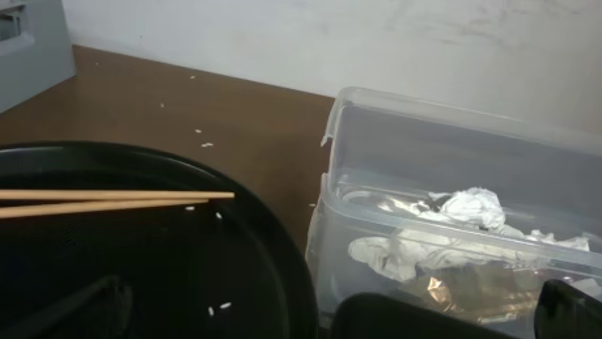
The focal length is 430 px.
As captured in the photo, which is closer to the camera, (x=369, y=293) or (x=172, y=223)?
(x=369, y=293)

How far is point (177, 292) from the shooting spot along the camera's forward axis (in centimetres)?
30.0

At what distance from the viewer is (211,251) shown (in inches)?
13.08

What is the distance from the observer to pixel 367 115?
0.39 meters

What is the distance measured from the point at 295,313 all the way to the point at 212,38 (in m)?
0.45

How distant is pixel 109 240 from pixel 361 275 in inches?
7.56

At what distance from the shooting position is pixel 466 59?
558 millimetres

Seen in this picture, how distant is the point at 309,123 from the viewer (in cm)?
54.5

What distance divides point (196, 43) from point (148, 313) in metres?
0.44

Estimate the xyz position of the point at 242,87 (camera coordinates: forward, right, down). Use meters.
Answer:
(0.611, -0.083, -0.119)

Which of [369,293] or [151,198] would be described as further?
[151,198]

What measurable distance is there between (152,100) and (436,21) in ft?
1.25

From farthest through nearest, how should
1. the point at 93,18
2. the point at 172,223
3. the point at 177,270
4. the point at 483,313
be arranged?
1. the point at 93,18
2. the point at 172,223
3. the point at 177,270
4. the point at 483,313

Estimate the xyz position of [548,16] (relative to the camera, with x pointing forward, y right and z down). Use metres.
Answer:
(0.507, 0.316, -0.195)

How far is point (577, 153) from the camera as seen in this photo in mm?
380

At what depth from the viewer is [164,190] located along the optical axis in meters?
0.39

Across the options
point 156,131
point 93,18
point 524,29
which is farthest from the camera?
point 93,18

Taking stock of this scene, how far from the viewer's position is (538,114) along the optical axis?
1.901 feet

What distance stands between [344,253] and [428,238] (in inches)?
2.08

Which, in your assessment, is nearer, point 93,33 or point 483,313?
point 483,313

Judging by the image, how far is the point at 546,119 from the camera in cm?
58.2

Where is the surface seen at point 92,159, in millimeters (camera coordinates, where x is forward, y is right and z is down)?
(404, -191, -10)

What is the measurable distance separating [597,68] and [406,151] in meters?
0.34
